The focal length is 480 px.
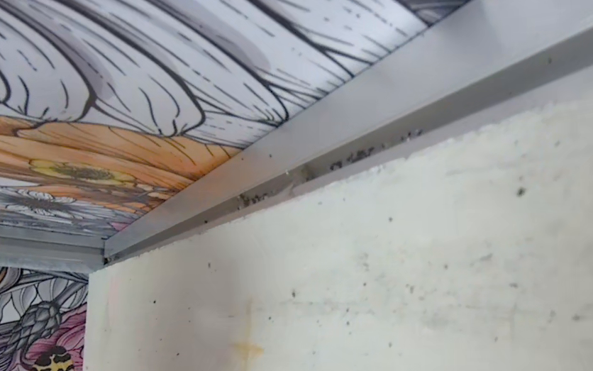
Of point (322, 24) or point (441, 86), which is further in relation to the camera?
point (322, 24)

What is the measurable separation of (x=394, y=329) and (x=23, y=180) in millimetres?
386

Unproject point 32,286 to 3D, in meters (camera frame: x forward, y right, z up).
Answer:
(0.705, -0.318, -0.129)

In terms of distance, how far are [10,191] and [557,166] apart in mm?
482

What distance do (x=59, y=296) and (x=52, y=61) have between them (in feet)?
1.866

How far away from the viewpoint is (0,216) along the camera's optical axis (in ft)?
2.020

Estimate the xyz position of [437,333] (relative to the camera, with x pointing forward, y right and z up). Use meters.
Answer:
(0.098, 0.030, -0.030)

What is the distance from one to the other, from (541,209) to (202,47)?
0.452ft

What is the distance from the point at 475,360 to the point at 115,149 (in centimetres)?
27.1

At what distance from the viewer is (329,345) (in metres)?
0.137

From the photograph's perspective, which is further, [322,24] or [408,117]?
[322,24]

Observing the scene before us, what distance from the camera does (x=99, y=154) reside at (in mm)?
337

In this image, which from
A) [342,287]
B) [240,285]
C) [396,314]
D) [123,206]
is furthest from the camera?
[123,206]

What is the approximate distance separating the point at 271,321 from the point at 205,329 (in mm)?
75

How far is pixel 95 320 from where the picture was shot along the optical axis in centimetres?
57.5

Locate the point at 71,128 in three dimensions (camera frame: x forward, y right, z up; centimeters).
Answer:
(29.1, -10.5, 2.2)

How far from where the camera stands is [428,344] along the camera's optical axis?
99 millimetres

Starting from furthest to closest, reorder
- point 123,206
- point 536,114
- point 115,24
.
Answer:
point 123,206 > point 115,24 > point 536,114

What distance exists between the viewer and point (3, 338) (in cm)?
67.9

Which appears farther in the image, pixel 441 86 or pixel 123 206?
pixel 123 206

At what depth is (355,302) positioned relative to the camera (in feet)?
0.426

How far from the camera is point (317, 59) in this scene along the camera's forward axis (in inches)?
7.23

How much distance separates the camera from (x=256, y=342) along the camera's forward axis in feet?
0.608
